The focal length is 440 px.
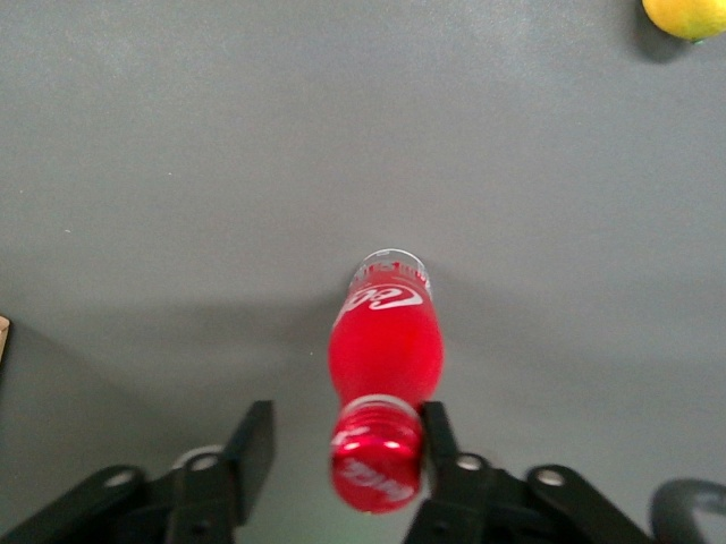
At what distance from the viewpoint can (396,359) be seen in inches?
6.05

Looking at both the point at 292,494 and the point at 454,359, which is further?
the point at 292,494

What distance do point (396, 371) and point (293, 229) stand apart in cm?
16.6

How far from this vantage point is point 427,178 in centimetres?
28.1

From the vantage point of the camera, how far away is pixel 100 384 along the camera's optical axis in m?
0.323

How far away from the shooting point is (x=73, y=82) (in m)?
0.270

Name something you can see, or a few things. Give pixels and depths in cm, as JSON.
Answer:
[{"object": "cap", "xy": [377, 453], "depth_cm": 11.8}]

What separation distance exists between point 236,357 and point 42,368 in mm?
147

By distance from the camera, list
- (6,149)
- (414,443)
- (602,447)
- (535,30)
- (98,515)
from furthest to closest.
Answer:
(602,447), (6,149), (535,30), (414,443), (98,515)

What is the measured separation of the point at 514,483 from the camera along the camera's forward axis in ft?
0.339

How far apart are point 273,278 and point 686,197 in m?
0.277

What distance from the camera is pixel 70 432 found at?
333 mm

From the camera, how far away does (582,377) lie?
1.027 feet

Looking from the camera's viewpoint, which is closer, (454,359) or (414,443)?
(414,443)

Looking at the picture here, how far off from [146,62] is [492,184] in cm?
22.9

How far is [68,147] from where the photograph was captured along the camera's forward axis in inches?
11.04

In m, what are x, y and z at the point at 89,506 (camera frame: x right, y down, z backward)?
(-0.060, 0.050, -0.093)

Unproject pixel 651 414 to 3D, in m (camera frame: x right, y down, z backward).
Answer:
(0.209, 0.105, -0.319)
